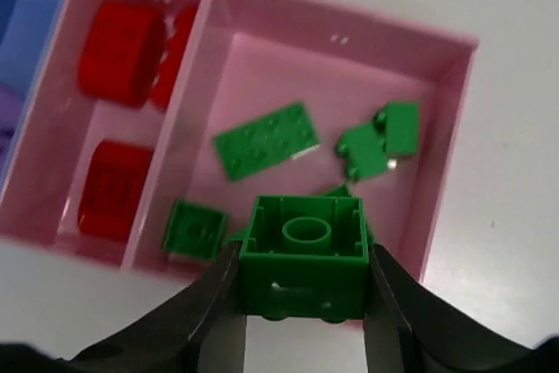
Q1. After a left-right flip of the image, is the red plastic brick seen at x=118, y=165 to the right or left of the green brick seen at x=258, y=146?
A1. right

Q2. The red plastic brick seen at x=118, y=165 never gets reached by a sideways scan starting at the image centre if the scan goes which way, right or left?
A2. right

